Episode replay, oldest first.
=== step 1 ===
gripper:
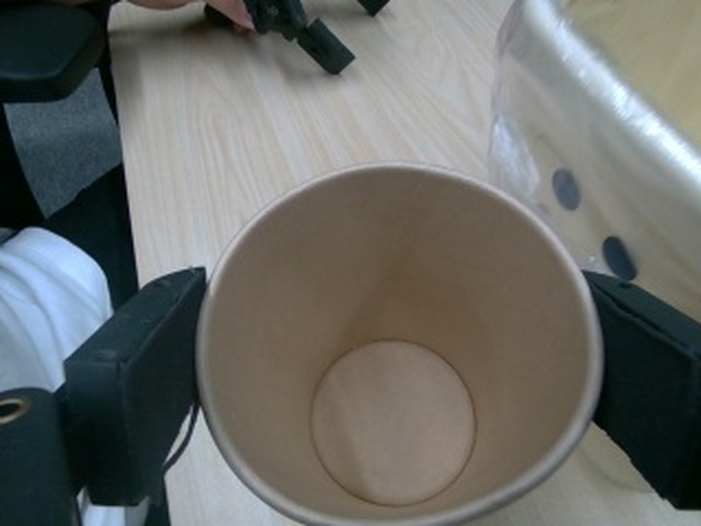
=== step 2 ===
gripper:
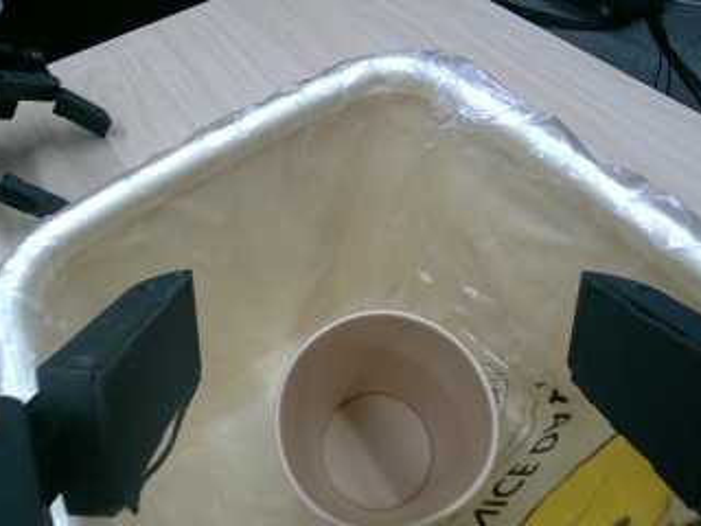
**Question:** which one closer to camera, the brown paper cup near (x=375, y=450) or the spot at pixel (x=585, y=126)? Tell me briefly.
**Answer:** The brown paper cup near (x=375, y=450) sits closer.

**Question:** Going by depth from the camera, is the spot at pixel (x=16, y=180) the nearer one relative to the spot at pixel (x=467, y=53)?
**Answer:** Yes.

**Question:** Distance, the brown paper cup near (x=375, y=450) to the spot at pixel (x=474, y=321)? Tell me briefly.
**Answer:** ~7.5 cm

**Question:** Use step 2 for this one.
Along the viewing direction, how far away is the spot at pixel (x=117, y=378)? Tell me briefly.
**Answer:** Roughly 6.5 cm.

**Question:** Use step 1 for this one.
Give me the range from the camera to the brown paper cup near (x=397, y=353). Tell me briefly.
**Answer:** 16.7 cm from the camera.

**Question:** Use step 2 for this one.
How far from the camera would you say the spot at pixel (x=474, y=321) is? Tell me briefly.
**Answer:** 21.9 cm, roughly.

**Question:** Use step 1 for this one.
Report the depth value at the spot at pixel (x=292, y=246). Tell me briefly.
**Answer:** Close to 10.8 cm.

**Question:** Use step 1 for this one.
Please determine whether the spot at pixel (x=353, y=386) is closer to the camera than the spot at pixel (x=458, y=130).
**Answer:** Yes.

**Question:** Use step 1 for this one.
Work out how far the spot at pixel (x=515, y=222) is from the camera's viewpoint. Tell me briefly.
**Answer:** 9.4 cm or so.

